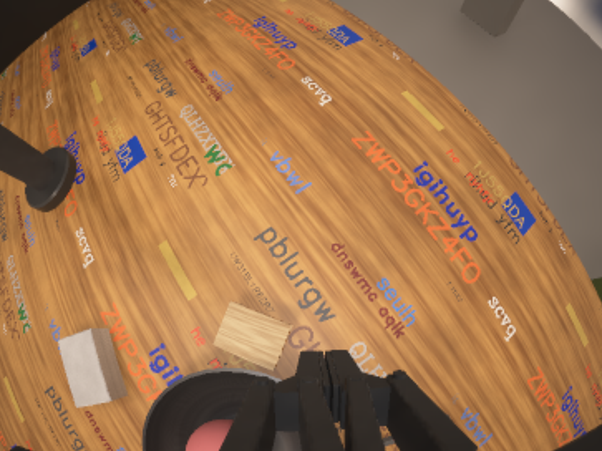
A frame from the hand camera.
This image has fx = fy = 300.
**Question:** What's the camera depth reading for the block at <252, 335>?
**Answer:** About 22.6 centimetres.

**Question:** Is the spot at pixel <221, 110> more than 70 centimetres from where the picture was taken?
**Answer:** Nope.

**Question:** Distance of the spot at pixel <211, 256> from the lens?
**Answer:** About 27.8 centimetres.

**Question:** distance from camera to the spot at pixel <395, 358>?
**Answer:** About 24.6 centimetres.

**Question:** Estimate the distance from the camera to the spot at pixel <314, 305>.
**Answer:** About 26.2 centimetres.

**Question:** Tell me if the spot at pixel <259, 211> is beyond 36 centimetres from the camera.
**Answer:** Nope.

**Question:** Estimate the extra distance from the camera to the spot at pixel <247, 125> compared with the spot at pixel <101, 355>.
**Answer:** About 9.6 centimetres.

